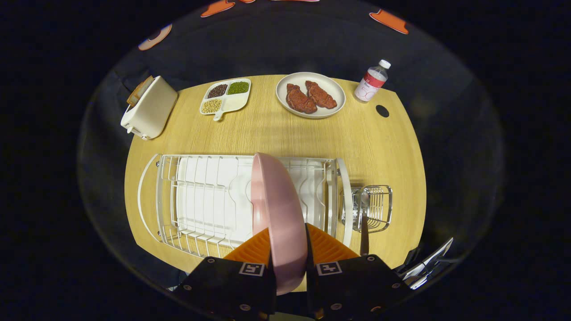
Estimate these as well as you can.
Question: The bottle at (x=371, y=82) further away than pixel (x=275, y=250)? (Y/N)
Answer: Y

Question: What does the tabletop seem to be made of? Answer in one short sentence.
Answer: It seems to be made of light-coloured wood.

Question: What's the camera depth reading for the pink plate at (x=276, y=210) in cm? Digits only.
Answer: 9.3

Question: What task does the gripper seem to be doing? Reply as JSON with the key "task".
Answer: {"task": "moving a pink dish into or out of a dish rack"}

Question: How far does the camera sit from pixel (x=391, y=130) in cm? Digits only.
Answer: 36.4

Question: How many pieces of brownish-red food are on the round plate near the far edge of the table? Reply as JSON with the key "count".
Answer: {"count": 2}

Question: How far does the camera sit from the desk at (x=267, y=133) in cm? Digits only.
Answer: 34.9

